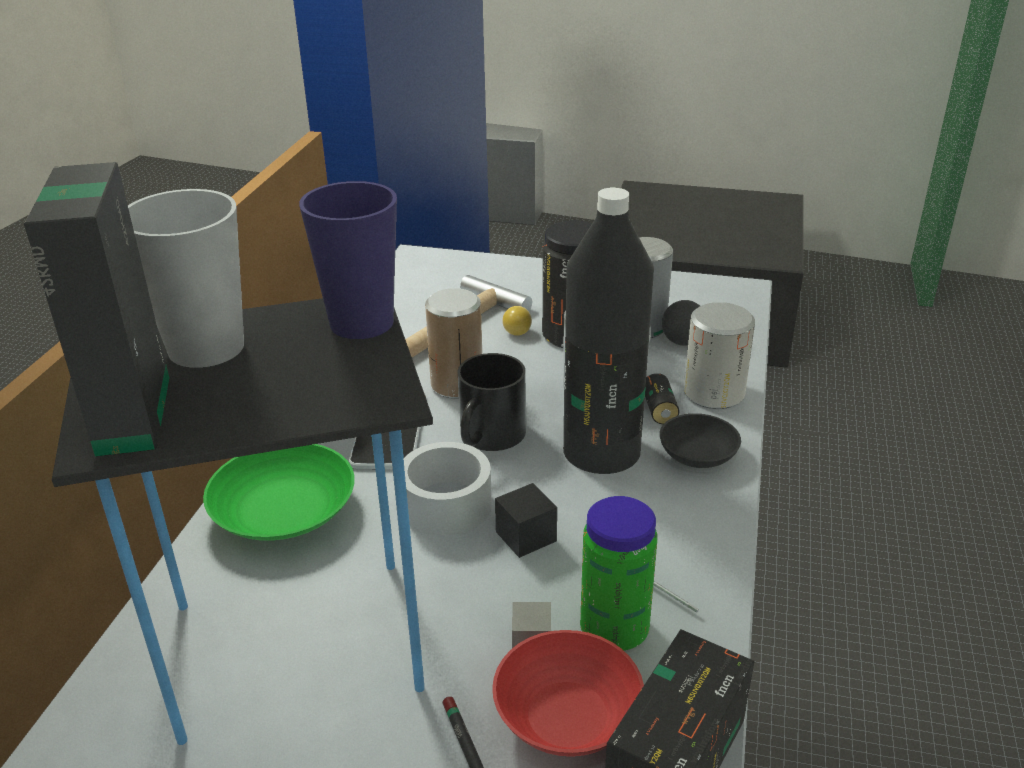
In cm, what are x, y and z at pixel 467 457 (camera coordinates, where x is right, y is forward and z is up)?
(-4.7, 106.7, -7.8)

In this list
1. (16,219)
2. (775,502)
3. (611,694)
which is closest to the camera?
(611,694)

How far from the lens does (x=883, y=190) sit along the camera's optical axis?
3385 mm

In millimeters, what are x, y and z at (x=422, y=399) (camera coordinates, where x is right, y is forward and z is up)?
(-63, 706, -11)

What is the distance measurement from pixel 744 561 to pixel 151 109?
4011 millimetres

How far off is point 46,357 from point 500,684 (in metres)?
0.557

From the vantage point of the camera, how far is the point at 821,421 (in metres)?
2.720

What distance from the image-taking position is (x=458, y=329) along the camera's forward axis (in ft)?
3.847

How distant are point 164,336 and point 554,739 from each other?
441mm

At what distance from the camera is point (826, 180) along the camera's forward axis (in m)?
3.436

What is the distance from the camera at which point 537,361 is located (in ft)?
4.263

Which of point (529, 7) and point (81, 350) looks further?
point (529, 7)

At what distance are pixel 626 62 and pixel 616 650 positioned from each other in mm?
2959

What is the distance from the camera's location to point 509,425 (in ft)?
3.700

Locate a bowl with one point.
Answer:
(565, 691)

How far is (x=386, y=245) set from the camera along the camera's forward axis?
740 millimetres

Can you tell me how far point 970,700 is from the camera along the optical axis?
1.946 m

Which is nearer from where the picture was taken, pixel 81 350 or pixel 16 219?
pixel 81 350
